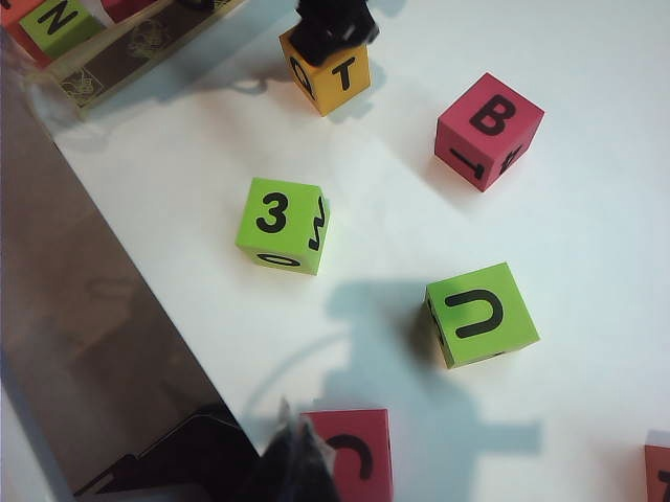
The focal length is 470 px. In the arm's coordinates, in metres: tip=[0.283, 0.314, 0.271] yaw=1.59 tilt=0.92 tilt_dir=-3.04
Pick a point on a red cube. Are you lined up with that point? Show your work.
Red cube: at (357, 433)
Where the gripper would land, going straight down: (365, 432)
Error right in the image: about -0.005 m
Error up in the image: about 0.000 m
Image right, in the arm's axes = (cos(yaw), sin(yaw)) = (cos(1.59), sin(1.59)) = (-0.019, 1.000)
Image up, in the arm's axes = (-sin(yaw), cos(yaw)) = (-1.000, -0.019)
Move = error right * image right + error up * image up = -0.005 * (-0.019, 1.000) + 0.000 * (-1.000, -0.019) = (0.000, -0.005) m
Goal = tip + move = (0.283, 0.314) + (0.000, -0.005) = (0.283, 0.309) m
Length of the move = sqrt(0.000^2 + (-0.005)^2) = 0.005 m
Lined up (within 0.02 m)? 0.005 < 0.02, so yes
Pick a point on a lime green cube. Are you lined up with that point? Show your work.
Lime green cube: at (287, 214)
Where the gripper would land, going straight down: (365, 432)
Error right in the image: about -0.053 m
Error up in the image: about 0.138 m
Image right, in the arm's axes = (cos(yaw), sin(yaw)) = (cos(1.59), sin(1.59)) = (-0.019, 1.000)
Image up, in the arm's axes = (-sin(yaw), cos(yaw)) = (-1.000, -0.019)
Move = error right * image right + error up * image up = -0.053 * (-0.019, 1.000) + 0.138 * (-1.000, -0.019) = (-0.137, -0.056) m
Goal = tip + move = (0.283, 0.314) + (-0.137, -0.056) = (0.146, 0.258) m
Length of the move = sqrt((-0.137)^2 + (-0.056)^2) = 0.148 m
Lined up (within 0.02 m)? 0.148 >= 0.02, so no
